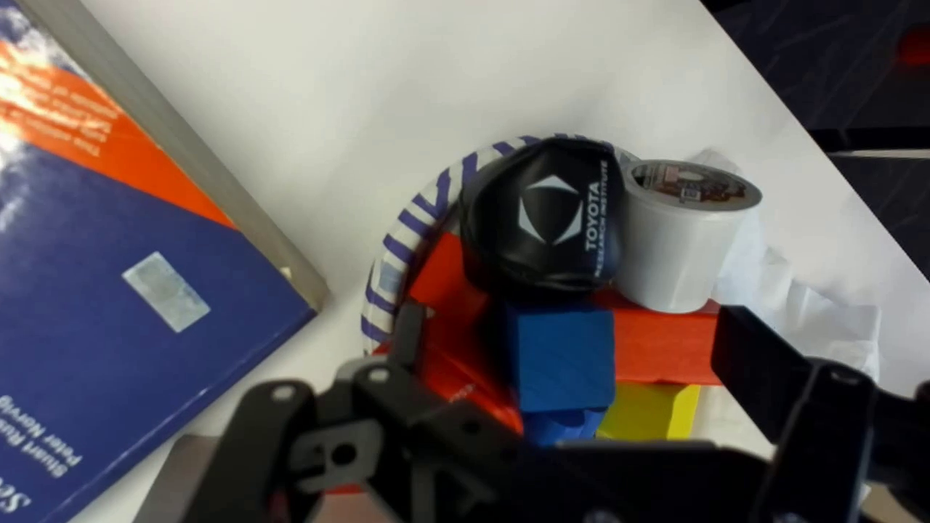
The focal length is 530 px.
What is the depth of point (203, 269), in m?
0.179
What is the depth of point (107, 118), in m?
0.162
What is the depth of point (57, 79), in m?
0.157
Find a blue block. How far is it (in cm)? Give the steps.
Pixel: (560, 338)
Edge pixels: (510, 359), (613, 355)
Size in pixels = √((613 - 510)² + (359 - 355)²) = 103 px
Physical size ≈ 3.3 cm
Depth = focal length × physical size / size in pixels = 530 × 3.3 / 103 = 17.0 cm
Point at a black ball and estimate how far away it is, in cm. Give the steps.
Pixel: (540, 198)
Edge pixels: (540, 141), (540, 300)
Size in pixels = 300 - 141 = 159 px
Physical size ≈ 5.1 cm
Depth = focal length × physical size / size in pixels = 530 × 5.1 / 159 = 17.0 cm
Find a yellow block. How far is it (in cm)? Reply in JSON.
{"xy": [650, 412], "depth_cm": 21.2}
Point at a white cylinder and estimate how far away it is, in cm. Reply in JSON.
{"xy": [686, 204], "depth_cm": 18.4}
